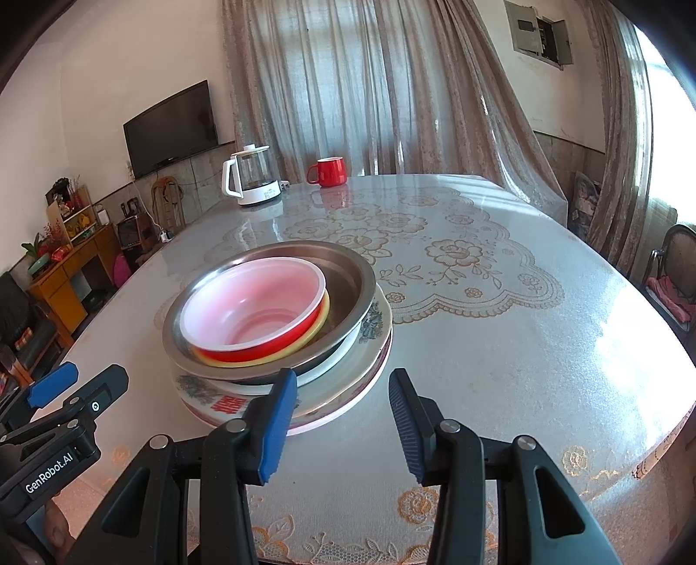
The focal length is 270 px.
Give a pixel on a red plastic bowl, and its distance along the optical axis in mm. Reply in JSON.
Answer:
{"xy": [261, 346], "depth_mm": 147}

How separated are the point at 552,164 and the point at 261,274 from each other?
2680mm

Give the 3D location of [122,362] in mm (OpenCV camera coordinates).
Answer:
(-276, 75, 246)

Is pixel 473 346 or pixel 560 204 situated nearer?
pixel 473 346

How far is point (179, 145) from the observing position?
63.61 inches

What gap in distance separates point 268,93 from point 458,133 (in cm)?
134.6

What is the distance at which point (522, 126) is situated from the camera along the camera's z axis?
1.229m

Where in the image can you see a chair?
(674, 270)

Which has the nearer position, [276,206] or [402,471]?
[402,471]

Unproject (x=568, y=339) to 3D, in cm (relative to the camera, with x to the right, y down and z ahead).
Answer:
(23.7, 3.8, 20.3)

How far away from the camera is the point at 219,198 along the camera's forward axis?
6.440 ft

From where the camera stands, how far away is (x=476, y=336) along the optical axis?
230 millimetres

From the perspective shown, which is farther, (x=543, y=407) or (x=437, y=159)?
(x=437, y=159)

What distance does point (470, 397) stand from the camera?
0.181 metres

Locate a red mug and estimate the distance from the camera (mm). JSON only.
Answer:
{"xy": [329, 171], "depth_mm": 723}

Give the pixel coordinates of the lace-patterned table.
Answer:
(500, 348)

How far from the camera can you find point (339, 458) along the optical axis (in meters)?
0.158

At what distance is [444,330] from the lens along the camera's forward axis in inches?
9.52

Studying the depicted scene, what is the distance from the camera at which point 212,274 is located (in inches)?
8.88

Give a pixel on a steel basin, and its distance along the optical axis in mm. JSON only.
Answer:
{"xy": [353, 278], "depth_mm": 209}

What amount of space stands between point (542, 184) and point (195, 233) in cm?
208.3

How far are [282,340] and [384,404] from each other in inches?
3.65
